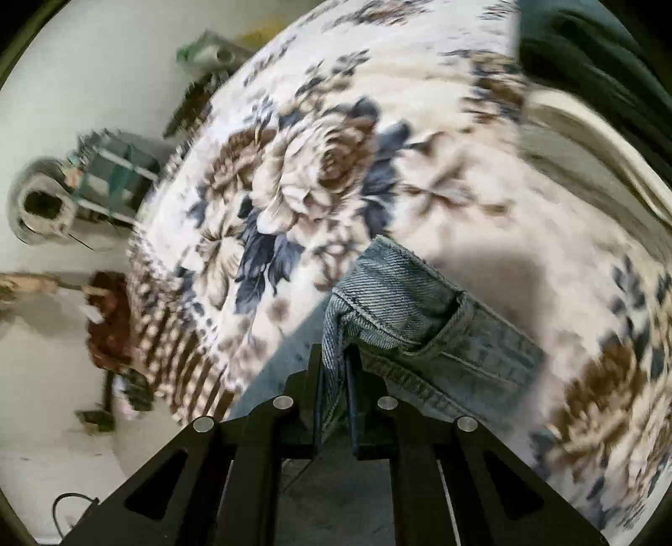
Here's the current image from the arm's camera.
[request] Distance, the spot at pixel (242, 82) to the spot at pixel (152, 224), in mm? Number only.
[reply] 366
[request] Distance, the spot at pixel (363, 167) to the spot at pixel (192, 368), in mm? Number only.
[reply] 309
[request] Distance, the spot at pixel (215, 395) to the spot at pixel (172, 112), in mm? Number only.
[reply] 1525
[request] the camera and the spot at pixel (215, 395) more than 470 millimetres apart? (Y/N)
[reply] N
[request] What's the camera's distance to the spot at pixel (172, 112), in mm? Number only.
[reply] 994
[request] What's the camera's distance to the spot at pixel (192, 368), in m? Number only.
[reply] 0.285
